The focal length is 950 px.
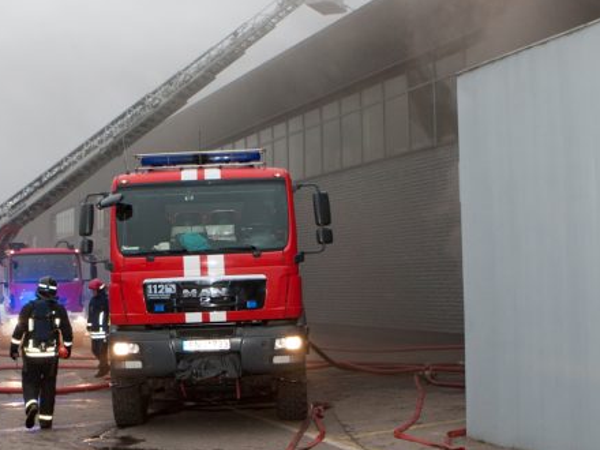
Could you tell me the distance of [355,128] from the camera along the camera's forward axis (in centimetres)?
2315

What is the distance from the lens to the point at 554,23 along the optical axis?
14.9 metres

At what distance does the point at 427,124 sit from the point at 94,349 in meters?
9.11

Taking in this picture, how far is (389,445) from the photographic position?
8.52 meters

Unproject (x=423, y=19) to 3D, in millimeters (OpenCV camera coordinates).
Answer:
(2475, -4134, 19226)

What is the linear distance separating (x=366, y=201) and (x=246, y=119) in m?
8.82

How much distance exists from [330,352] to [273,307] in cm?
894

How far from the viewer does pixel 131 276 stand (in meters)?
9.02

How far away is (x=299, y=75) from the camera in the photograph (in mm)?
25275

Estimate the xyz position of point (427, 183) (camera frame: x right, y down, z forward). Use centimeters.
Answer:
(256, -86, 1961)

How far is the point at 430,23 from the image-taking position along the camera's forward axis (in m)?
19.1

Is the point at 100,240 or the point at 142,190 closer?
the point at 142,190

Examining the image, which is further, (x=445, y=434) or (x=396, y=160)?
(x=396, y=160)

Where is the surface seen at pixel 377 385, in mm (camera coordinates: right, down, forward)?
(980, 2066, 12732)

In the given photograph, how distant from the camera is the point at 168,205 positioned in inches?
367

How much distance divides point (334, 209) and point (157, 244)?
15.1 metres

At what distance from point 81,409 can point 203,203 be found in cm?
335

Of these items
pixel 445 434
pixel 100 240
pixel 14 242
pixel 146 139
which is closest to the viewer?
pixel 445 434

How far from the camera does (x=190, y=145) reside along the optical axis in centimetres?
3406

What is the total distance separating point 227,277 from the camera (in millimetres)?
8966

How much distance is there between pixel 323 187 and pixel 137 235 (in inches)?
617

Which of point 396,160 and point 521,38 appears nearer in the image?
point 521,38

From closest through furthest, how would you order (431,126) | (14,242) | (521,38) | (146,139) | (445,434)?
(445,434)
(521,38)
(431,126)
(14,242)
(146,139)
